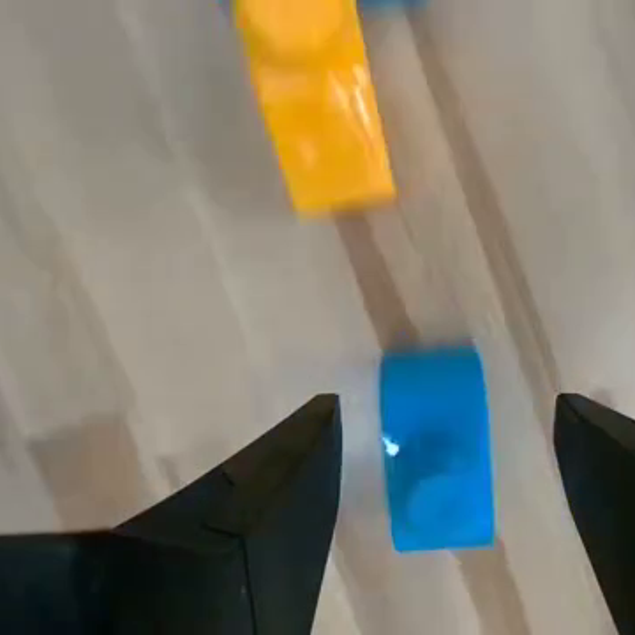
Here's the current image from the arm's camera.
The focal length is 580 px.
For a two-finger grasp, how wide is the blue block at (x=436, y=440)? (in cm) A rough figure will do.
=> 3
the depth at the yellow block at (x=318, y=103)? (in cm) A rough figure will do.
=> 16
The blue block at (x=436, y=440) — real length? (in cm) A rough figure will do.
=> 6
